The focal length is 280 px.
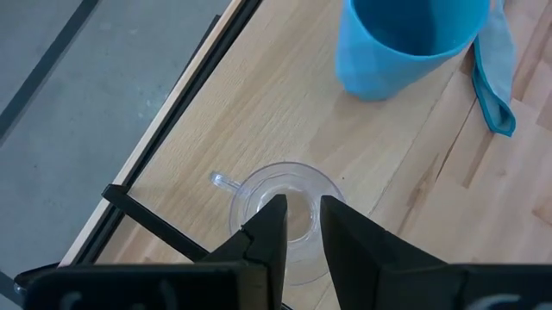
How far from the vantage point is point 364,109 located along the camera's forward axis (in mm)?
263

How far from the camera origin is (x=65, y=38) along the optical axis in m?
1.245

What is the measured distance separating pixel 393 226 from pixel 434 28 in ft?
0.899

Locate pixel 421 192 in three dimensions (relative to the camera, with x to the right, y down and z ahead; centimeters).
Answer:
(20.3, 5.0, 39.5)

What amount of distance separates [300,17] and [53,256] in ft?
4.349

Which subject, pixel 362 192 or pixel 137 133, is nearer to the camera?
pixel 362 192

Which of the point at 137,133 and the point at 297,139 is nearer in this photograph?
the point at 297,139

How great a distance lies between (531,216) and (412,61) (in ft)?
1.250

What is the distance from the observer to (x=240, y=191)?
252 millimetres

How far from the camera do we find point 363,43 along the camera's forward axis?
0.572 ft

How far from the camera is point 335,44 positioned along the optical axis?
0.274m

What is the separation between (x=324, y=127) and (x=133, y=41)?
1.282 m

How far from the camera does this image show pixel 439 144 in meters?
0.405

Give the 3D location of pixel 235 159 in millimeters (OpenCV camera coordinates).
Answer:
(-39, 2, 256)

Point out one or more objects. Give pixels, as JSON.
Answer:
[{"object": "clear glass", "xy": [292, 215]}]

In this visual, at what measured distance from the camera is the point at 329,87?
10.50 inches

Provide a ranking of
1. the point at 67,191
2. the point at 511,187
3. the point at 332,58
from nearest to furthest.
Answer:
the point at 332,58 < the point at 511,187 < the point at 67,191

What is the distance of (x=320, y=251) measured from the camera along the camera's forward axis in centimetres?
24.5
